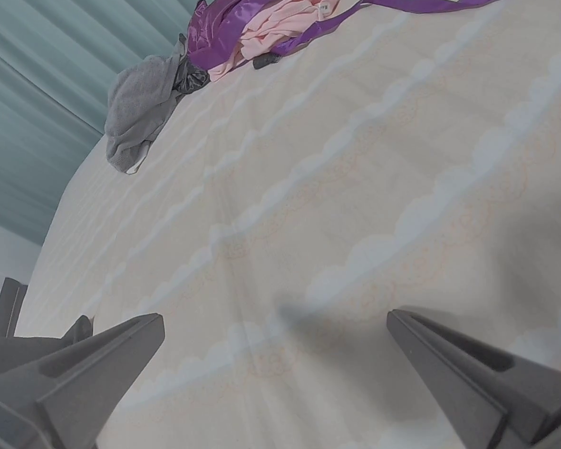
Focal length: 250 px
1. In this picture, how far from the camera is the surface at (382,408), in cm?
Maybe 8.6 cm.
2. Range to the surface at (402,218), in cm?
Roughly 11.5 cm.
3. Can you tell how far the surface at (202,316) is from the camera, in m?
0.162 m, roughly.
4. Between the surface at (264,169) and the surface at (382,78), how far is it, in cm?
Straight line: 11.5 cm.
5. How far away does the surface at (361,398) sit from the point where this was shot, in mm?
About 92 mm.
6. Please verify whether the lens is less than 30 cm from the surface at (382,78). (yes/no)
yes
